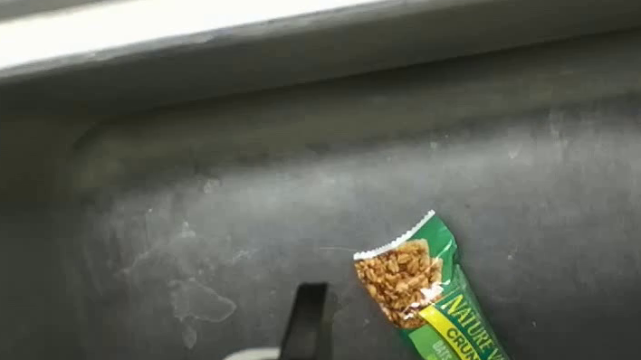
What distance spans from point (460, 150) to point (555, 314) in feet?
0.321

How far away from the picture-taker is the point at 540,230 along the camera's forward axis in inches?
12.80

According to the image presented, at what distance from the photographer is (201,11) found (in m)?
0.220

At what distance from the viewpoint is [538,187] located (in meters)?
0.324

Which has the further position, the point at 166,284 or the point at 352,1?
the point at 166,284

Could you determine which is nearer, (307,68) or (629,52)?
(307,68)

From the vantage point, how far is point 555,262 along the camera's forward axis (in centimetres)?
32.5

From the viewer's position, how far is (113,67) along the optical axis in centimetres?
23.6

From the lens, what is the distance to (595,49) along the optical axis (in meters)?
0.312

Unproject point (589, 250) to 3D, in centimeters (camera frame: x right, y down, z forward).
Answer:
(13.6, 3.5, 32.2)

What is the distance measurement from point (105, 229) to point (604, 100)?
0.261 meters

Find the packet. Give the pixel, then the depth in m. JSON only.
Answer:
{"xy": [464, 345], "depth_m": 0.311}

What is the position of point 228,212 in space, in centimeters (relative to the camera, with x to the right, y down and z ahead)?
(-4.7, 1.7, 34.9)

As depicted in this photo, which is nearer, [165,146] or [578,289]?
[578,289]

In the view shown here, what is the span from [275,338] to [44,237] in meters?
0.123

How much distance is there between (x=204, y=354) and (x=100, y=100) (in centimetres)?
14.5

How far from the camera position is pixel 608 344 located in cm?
32.2

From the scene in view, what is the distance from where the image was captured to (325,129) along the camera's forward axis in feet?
1.110
